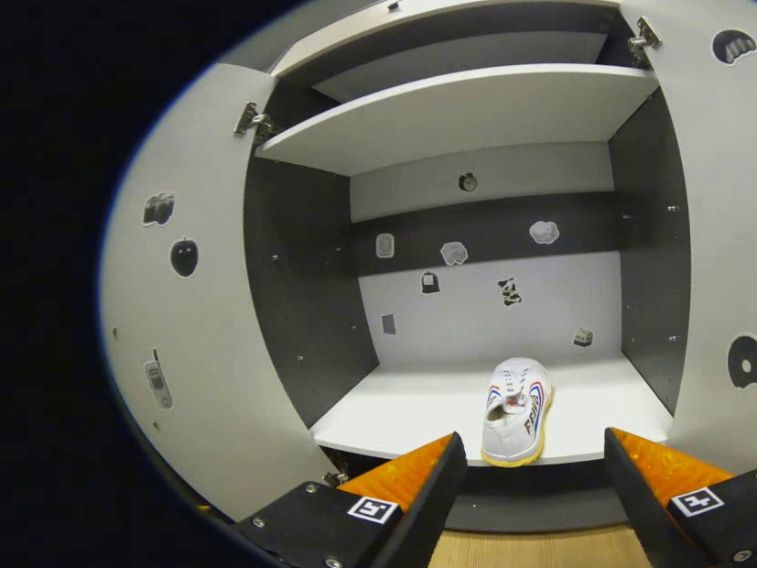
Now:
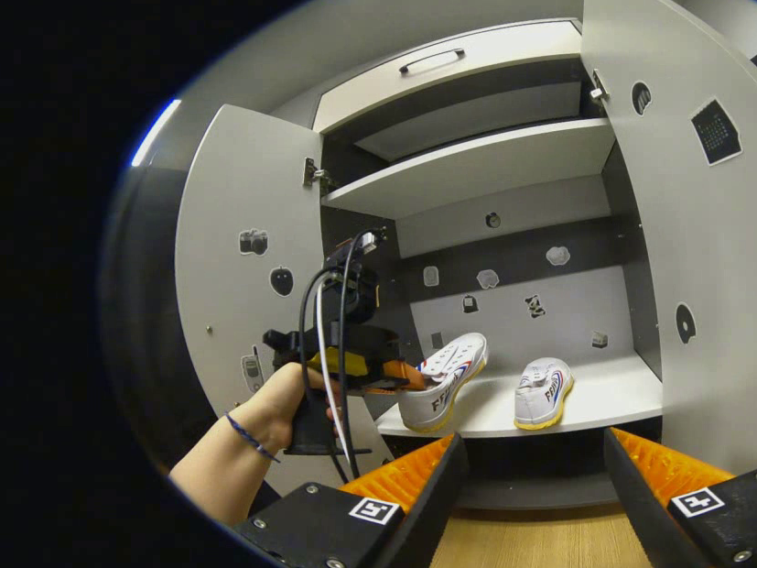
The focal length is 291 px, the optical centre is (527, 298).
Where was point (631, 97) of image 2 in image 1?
[710, 45]
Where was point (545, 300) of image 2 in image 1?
[522, 284]
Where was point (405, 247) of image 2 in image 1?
[357, 210]
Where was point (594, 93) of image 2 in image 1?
[634, 41]
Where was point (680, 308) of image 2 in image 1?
[743, 340]
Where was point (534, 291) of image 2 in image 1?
[510, 273]
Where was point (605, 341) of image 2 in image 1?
[589, 339]
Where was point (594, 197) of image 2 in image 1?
[596, 167]
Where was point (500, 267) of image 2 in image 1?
[470, 240]
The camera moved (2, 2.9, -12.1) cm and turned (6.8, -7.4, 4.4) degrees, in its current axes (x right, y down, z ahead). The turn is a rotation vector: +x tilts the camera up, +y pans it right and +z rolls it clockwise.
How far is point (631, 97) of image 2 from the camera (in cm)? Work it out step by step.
Match in image 1: (710, 45)
Lens distortion: too large to triangulate
Depth by eye ≈ 21.7 cm
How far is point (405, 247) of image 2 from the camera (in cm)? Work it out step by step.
Match in image 1: (357, 210)
Lens distortion: too large to triangulate
Depth by eye ≈ 65.6 cm
